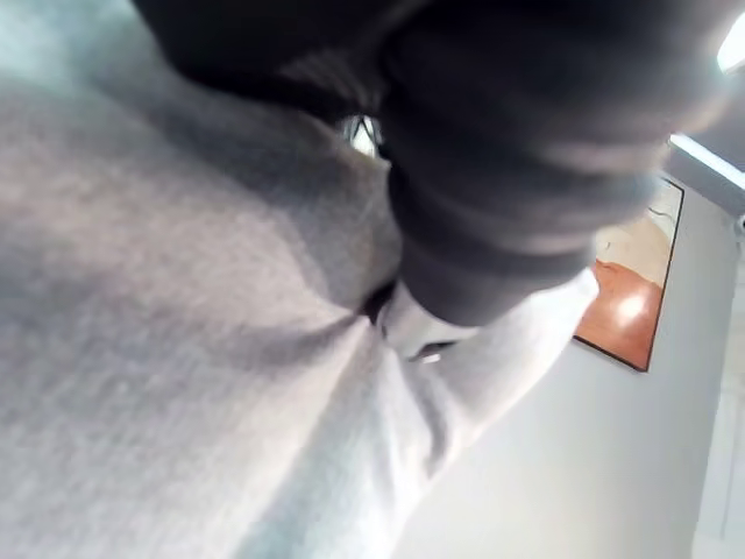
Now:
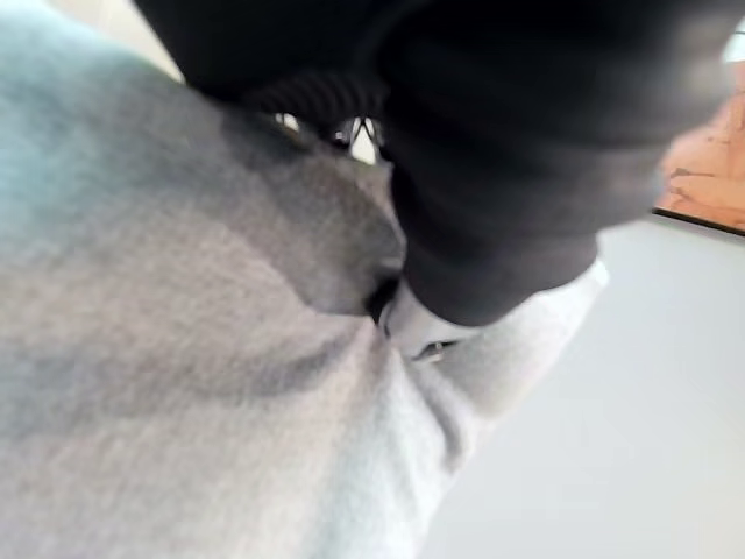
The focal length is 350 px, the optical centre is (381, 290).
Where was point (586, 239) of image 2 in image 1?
on the gripper
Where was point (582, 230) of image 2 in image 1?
on the gripper
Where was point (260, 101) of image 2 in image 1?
on the gripper
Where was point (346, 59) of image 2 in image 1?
on the gripper
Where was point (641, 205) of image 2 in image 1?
on the gripper
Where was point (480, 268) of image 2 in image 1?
on the gripper
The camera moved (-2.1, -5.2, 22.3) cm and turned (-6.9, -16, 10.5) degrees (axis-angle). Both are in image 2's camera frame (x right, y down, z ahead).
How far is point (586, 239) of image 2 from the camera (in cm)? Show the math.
Same point in image 1: it moves with the camera, so can't triangulate
Depth ≈ 5.7 cm
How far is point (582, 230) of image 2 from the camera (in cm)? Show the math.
Same point in image 1: it moves with the camera, so can't triangulate
Depth ≈ 5.3 cm
